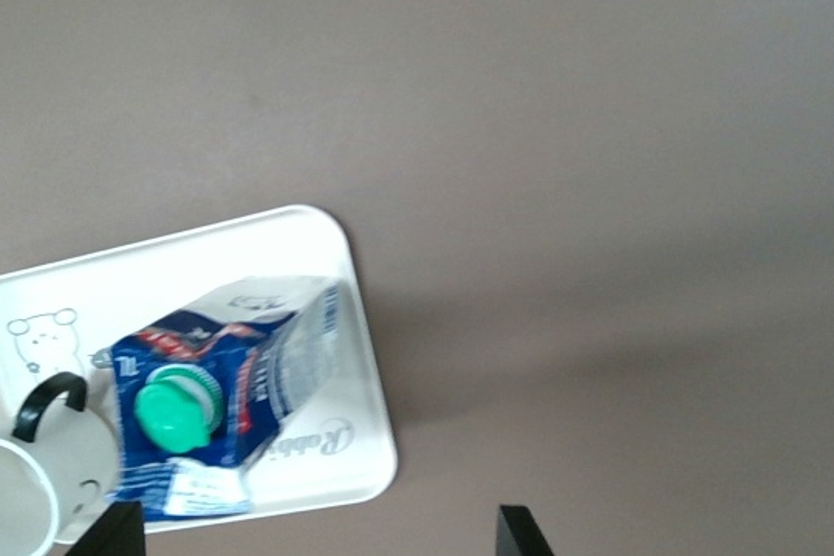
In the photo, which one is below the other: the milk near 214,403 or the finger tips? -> The finger tips
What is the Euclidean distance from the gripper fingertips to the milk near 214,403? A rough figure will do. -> About 9 cm
